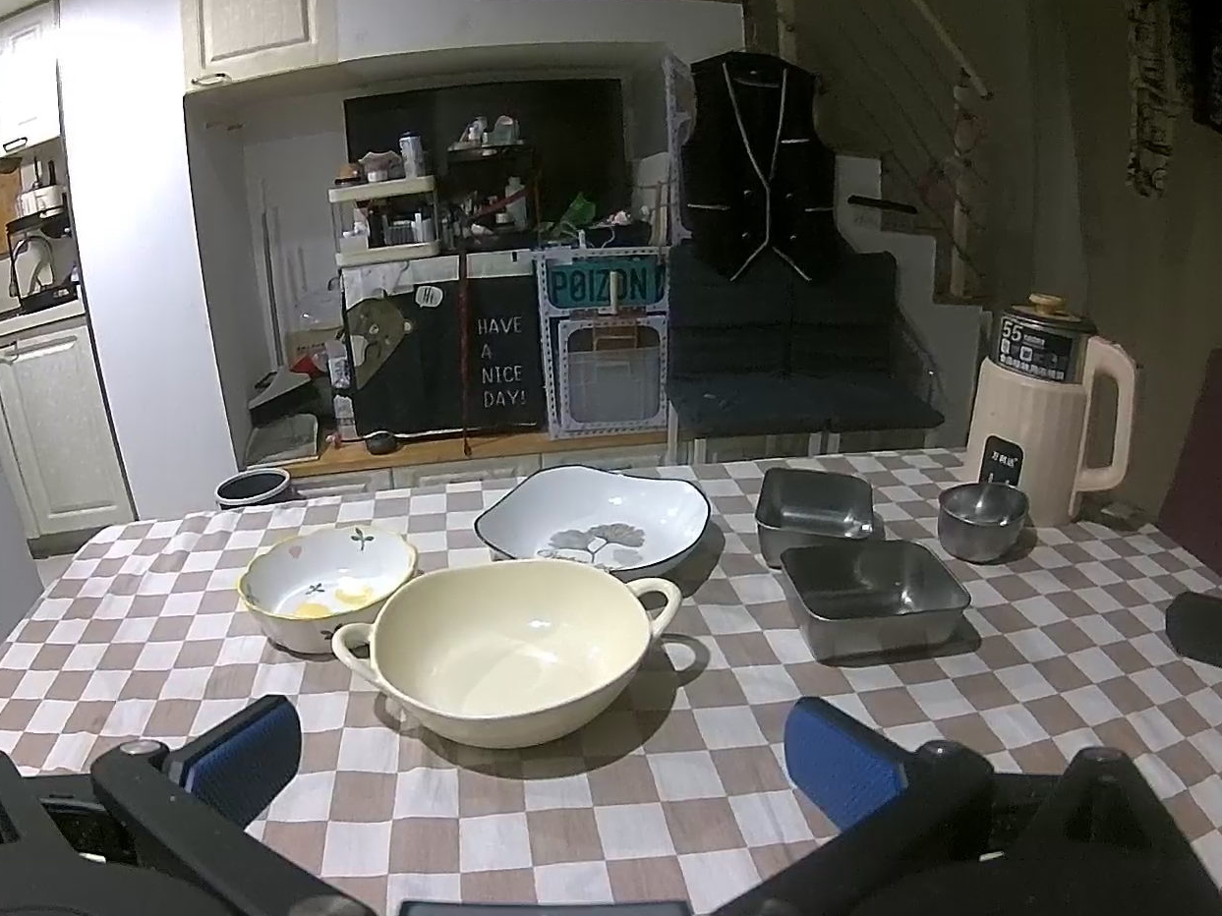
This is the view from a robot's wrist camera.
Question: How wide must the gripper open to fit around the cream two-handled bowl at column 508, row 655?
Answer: The estimated width of the cream two-handled bowl at column 508, row 655 is 18.6 cm.

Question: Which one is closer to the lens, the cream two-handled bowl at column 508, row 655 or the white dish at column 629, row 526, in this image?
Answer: Looking at the cream two-handled bowl at column 508, row 655 and the white dish at column 629, row 526, the camera sits closer to the cream two-handled bowl.

